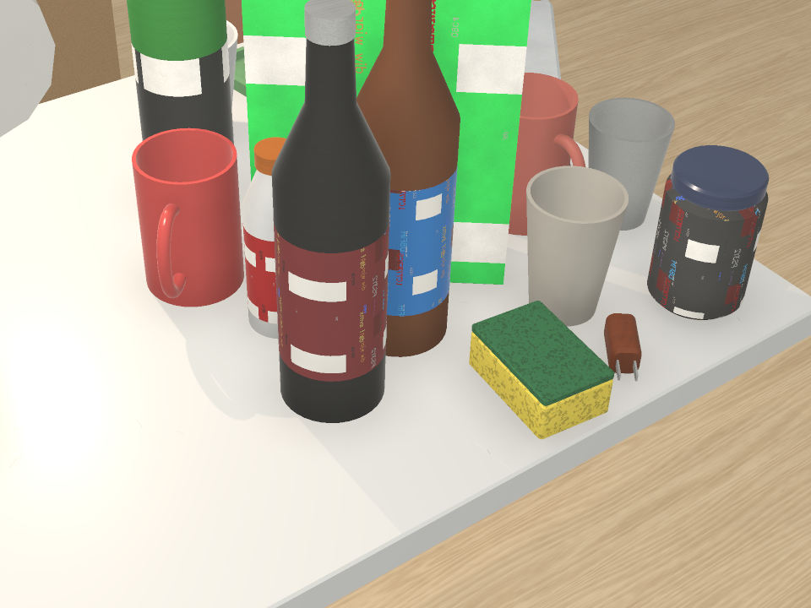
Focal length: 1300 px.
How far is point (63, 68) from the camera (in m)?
2.57
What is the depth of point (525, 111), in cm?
111.0
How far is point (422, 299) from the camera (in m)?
0.95
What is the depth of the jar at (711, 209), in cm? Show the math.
Physical size: about 13.4 cm
Endpoints: (686, 316), (727, 147)
Size in pixels = sqrt((727 - 686)^2 + (316 - 147)^2) = 174 px
Distance = focal length * physical size / size in pixels = 1300 * 13.4 / 174 = 100.1 cm
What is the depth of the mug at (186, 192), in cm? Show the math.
Physical size: about 13.7 cm
Endpoints: (181, 128), (197, 305)
Size in pixels = sqrt((197 - 181)^2 + (305 - 128)^2) = 178 px
Distance = focal length * physical size / size in pixels = 1300 * 13.7 / 178 = 100.1 cm
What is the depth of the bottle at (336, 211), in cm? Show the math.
Physical size: about 7.4 cm
Endpoints: (273, 211), (389, 211)
Size in pixels = 389 - 273 = 116 px
Distance = focal length * physical size / size in pixels = 1300 * 7.4 / 116 = 82.9 cm
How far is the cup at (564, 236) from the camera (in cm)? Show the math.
Physical size: about 10.9 cm
Endpoints: (544, 304), (585, 167)
Size in pixels = sqrt((585 - 544)^2 + (304 - 167)^2) = 143 px
Distance = focal length * physical size / size in pixels = 1300 * 10.9 / 143 = 99.1 cm
